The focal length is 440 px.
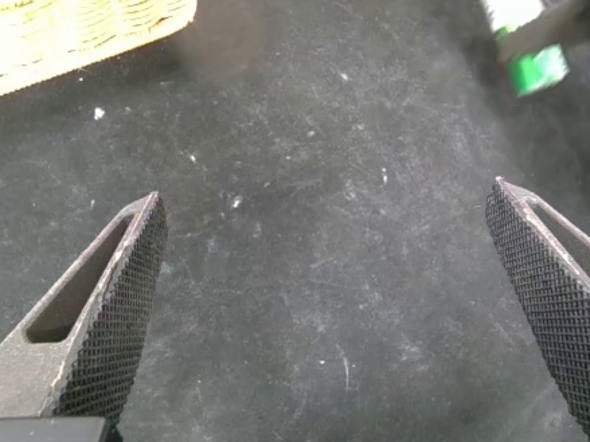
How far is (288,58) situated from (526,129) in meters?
0.193

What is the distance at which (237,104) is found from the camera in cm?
26.5

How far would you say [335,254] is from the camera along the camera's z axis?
0.259m

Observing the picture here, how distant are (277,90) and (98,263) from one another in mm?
207

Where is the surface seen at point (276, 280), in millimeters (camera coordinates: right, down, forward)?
(-11, 33, 244)

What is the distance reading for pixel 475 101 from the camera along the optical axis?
32.6cm

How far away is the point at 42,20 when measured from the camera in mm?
200

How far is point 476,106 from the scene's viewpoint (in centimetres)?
32.5

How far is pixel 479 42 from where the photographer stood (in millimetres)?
344

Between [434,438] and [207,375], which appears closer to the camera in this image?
[207,375]

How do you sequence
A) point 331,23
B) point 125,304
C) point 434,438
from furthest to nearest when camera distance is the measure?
point 331,23, point 434,438, point 125,304

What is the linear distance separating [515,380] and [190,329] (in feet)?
0.668

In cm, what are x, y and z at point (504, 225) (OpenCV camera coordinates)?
(5.3, 0.1, 10.9)

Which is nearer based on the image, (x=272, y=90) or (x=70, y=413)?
(x=70, y=413)

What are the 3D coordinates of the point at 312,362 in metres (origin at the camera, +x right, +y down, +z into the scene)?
(0.010, 0.077, 0.238)

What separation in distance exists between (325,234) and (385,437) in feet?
0.383

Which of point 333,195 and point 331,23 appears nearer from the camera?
point 333,195

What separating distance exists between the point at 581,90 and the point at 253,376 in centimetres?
35.4

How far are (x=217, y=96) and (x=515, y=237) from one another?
20.4 cm

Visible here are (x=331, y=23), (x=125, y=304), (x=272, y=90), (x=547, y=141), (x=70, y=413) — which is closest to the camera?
(x=70, y=413)

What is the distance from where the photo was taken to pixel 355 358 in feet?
0.806

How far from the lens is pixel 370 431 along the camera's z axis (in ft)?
0.777

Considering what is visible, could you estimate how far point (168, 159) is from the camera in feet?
0.799
